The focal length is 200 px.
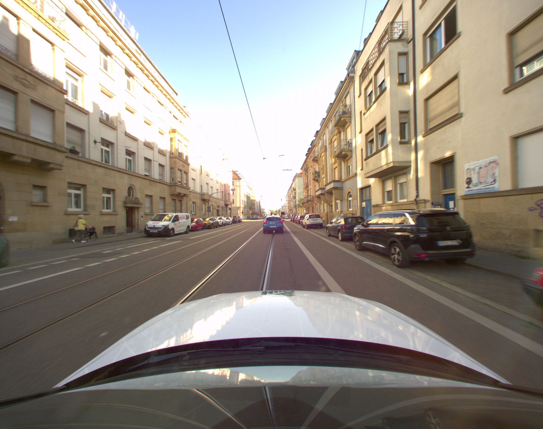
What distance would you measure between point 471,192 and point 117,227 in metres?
21.6

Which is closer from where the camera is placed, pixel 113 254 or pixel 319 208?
pixel 113 254

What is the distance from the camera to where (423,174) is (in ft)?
33.6

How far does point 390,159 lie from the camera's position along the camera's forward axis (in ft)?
37.0

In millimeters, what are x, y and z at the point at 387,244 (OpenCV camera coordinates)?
(3529, 962, 6416)

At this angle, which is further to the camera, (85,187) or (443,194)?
(85,187)

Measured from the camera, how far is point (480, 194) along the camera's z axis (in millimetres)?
7310

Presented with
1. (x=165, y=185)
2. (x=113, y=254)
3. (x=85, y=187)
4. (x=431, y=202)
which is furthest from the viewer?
(x=165, y=185)

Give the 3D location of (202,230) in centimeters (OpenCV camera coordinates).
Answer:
(-864, 198, 2424)

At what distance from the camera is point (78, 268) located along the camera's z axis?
6.52 meters

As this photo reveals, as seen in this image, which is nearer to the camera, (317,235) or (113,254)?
(113,254)

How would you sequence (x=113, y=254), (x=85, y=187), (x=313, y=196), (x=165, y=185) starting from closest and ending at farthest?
(x=113, y=254) < (x=85, y=187) < (x=165, y=185) < (x=313, y=196)

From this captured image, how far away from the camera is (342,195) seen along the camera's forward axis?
2270 cm

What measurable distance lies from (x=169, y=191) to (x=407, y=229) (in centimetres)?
2455

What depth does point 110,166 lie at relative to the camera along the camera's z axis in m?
15.3

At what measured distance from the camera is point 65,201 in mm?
12107

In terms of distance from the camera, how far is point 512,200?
250 inches

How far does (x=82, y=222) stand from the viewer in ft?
40.4

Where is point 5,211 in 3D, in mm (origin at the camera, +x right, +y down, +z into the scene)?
(-12640, -102, 9504)

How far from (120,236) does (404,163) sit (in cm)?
2019

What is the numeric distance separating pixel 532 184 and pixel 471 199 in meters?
1.78

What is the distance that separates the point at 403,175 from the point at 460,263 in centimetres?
769

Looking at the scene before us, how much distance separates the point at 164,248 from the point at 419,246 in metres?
10.4
